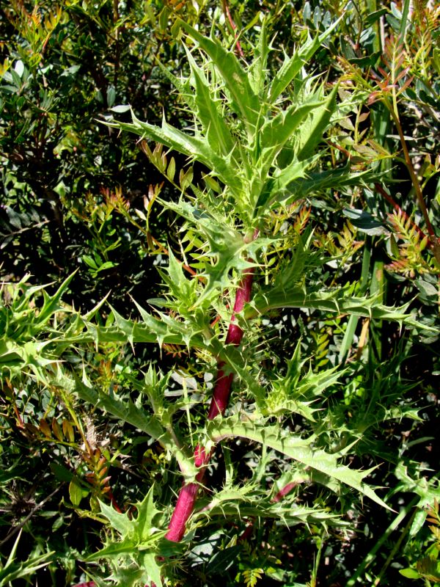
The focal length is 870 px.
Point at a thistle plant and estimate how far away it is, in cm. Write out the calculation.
Pixel: (240, 234)
Edge pixels: (181, 538), (262, 25)
Span in pixels = √((262 − 181)² + (538 − 25)²) = 519 px
Real span ≈ 41.5 cm
Distance from the camera = focal length × real span ÷ span in pixels = 870 × 41.5 ÷ 519 = 69.6 cm
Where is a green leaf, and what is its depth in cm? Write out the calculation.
Pixel: (292, 451)
Edge pixels: (214, 419), (390, 508)
Span in pixels = √((390 − 214)² + (508 − 419)²) = 197 px
Real span ≈ 16.0 cm
Distance from the camera = focal length × real span ÷ span in pixels = 870 × 16.0 ÷ 197 = 70.7 cm
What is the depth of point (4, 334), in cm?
66.6
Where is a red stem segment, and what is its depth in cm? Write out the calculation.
Pixel: (214, 410)
Edge pixels: (174, 540), (251, 269)
Span in pixels = √((251 − 174)² + (540 − 269)²) = 282 px
Real span ≈ 23.8 cm
Distance from the camera = focal length × real span ÷ span in pixels = 870 × 23.8 ÷ 282 = 73.4 cm
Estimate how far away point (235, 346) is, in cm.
73.4
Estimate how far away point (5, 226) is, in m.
0.938
